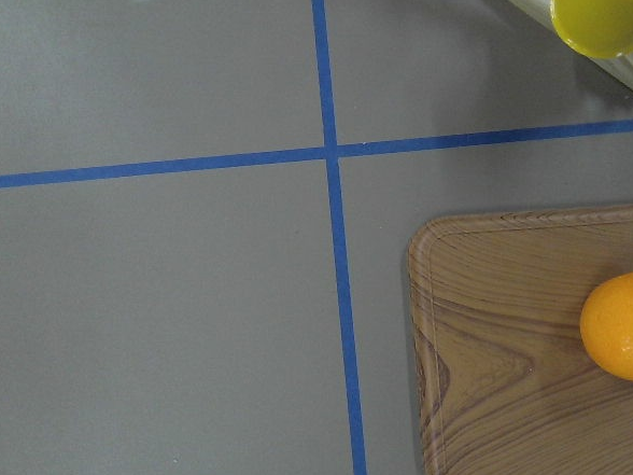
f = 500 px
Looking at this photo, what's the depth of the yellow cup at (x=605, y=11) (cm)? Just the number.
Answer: 31.1
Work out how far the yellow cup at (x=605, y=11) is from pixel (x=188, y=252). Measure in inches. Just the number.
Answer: 13.1
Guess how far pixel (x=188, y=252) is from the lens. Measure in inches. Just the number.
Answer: 15.6
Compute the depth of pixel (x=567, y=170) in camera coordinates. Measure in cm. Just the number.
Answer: 39.5
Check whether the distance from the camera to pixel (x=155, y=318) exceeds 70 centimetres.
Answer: No.
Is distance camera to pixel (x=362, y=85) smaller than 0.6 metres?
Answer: Yes.
